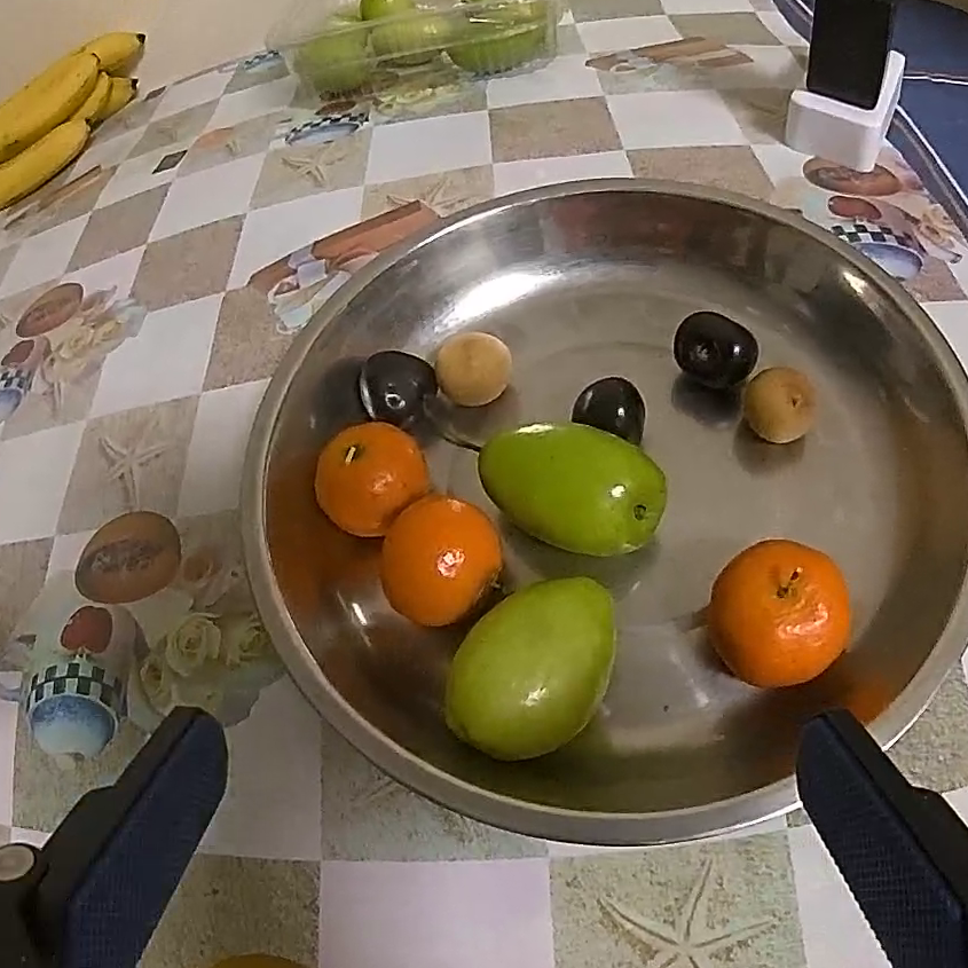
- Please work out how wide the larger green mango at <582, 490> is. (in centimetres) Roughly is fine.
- approx. 4 centimetres
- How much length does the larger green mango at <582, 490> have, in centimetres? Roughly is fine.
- approx. 6 centimetres
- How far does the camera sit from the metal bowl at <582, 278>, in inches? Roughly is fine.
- approx. 11 inches
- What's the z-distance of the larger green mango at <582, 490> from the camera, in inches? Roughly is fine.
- approx. 8 inches
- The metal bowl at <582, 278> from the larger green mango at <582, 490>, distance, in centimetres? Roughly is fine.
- approx. 12 centimetres
